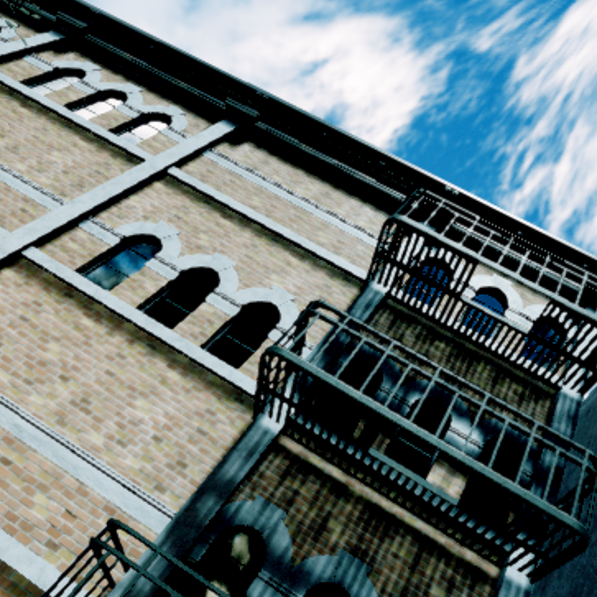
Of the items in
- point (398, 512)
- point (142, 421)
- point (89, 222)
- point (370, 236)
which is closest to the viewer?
point (398, 512)

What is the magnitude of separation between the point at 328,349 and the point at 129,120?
5.76 metres

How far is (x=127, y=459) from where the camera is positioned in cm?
555

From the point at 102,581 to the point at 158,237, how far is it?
173 inches

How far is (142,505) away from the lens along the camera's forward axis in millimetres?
5240

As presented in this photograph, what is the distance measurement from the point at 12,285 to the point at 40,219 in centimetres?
105

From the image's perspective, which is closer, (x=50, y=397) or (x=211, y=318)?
(x=50, y=397)

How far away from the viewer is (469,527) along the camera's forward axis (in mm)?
5284

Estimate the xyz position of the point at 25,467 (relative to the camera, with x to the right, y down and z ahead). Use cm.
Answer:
(-253, 161, 541)

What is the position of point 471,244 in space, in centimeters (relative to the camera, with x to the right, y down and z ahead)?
(293, -92, 852)

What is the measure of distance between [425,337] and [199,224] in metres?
3.68

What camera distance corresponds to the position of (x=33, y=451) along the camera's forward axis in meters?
5.53

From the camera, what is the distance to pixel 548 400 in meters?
6.60

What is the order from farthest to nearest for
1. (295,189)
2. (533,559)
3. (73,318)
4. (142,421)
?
(295,189), (73,318), (142,421), (533,559)

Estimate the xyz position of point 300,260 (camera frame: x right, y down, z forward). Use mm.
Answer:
(76, -555, 7812)

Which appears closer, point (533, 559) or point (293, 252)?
point (533, 559)

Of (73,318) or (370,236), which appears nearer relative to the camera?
(73,318)

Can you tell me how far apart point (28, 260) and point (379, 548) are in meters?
5.46

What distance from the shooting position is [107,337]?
652 cm

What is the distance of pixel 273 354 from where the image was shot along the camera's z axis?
195 inches

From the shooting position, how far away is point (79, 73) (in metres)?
10.5

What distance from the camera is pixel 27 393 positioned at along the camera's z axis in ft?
19.5

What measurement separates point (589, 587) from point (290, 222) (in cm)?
689
